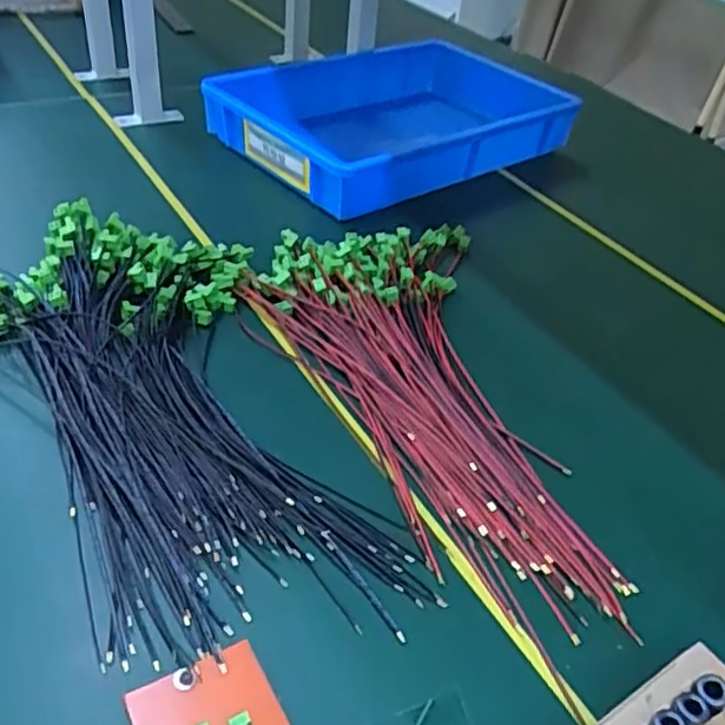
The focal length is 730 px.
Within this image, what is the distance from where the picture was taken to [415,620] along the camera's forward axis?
0.452 m

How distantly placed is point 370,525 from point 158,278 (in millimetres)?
303

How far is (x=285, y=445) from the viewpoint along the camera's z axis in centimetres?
53.8

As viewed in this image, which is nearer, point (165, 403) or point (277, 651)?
point (277, 651)

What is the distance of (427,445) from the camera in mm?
558

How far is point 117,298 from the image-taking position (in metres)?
0.632

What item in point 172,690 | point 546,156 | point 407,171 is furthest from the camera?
point 546,156

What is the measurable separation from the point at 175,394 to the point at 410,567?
0.741ft

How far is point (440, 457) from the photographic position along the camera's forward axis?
1.798 ft

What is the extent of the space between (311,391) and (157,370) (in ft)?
0.407

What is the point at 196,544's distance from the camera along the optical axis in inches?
18.43

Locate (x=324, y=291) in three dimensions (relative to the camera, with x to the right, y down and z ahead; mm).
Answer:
(-35, -66, 679)

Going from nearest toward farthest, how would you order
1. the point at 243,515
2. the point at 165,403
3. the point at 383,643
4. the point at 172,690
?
the point at 172,690, the point at 383,643, the point at 243,515, the point at 165,403

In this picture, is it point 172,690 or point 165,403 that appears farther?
point 165,403

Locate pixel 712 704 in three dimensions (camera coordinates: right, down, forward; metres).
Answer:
(0.191, 0.187, 0.400)

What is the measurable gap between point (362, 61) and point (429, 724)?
904 millimetres

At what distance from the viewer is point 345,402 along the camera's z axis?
23.22 inches

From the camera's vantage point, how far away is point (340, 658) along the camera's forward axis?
1.409 feet

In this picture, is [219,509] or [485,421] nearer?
[219,509]

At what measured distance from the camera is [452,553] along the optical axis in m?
0.497

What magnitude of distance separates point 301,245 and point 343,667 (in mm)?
429

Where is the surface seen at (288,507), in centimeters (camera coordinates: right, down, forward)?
(-5.0, 9.7, 49.1)

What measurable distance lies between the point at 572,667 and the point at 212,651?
0.697 feet
